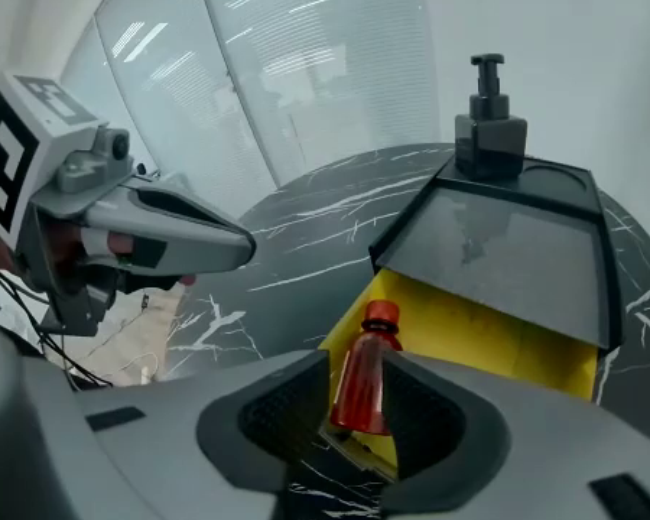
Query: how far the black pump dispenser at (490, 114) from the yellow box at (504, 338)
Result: Roughly 23.0cm.
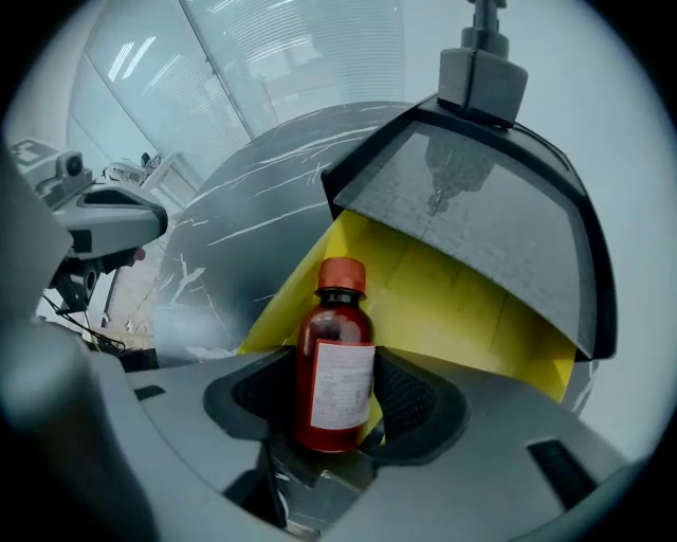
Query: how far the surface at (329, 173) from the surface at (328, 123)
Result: Roughly 35.1cm.
